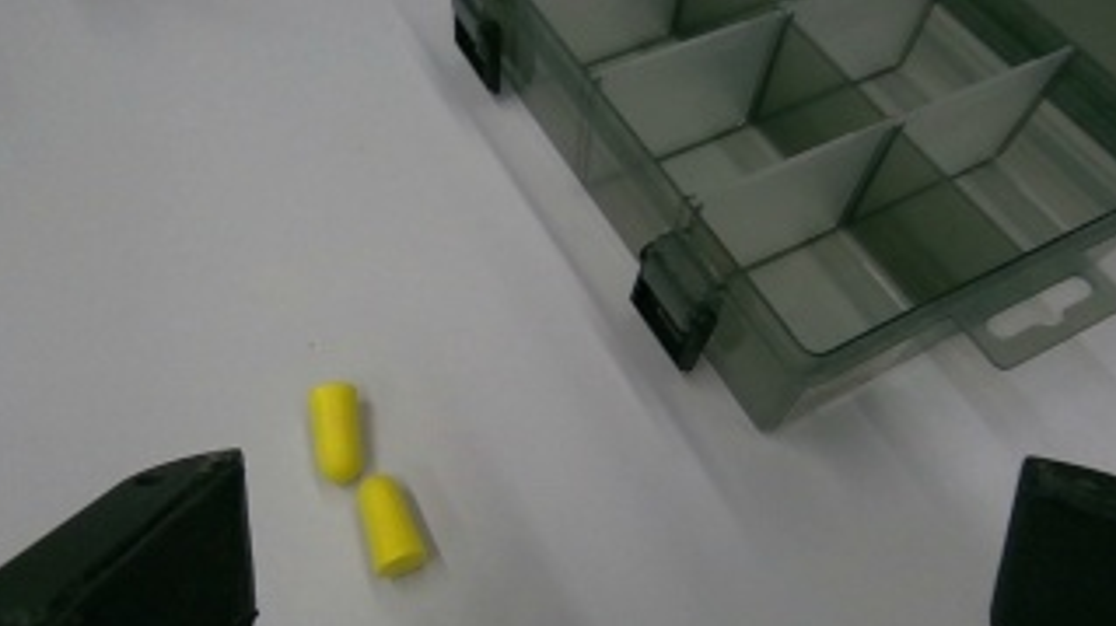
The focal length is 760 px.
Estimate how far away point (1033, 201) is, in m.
0.24
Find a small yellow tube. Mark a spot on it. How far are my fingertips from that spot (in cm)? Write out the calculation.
Where the fingertips would meet: at (604, 460), depth ≈ 11.2 cm
Small yellow tube: at (393, 533), depth ≈ 17.6 cm
Ahead = object depth - fingertip depth = 17.6 - 11.2 = 6.4 cm
Right of the fingertips ≈ -4.4 cm
Down from the fingertips ≈ 2.1 cm
Straight-line distance = sqrt(ahead^2 + right^2 + down^2) = sqrt(6.4^2 + (-4.4)^2 + 2.1^2) = 8.0 cm
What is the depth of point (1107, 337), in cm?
21.7
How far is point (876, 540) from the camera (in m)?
0.19
